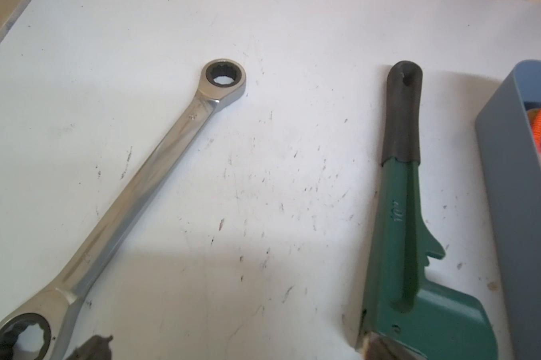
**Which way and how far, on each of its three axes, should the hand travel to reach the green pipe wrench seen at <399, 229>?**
The hand-frame displacement from the fingertips to the green pipe wrench seen at <399, 229> is 0.094 m to the right, 0.000 m up and 0.072 m forward.

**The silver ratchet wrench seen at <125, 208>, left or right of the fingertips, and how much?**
Measured left/right from the fingertips, the silver ratchet wrench seen at <125, 208> sits 0.071 m to the left.

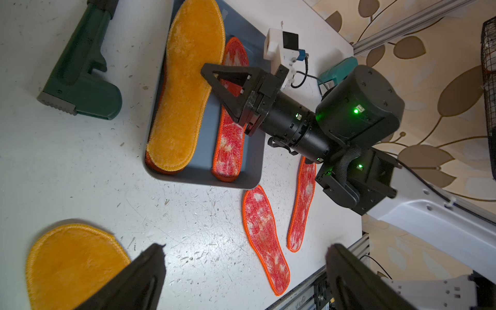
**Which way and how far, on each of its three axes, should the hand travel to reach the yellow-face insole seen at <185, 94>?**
The hand-frame displacement from the fingertips to the yellow-face insole seen at <185, 94> is 0.084 m to the left, 0.050 m up and 0.184 m forward.

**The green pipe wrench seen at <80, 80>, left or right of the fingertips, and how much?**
Measured left/right from the fingertips, the green pipe wrench seen at <80, 80> sits 0.175 m to the left.

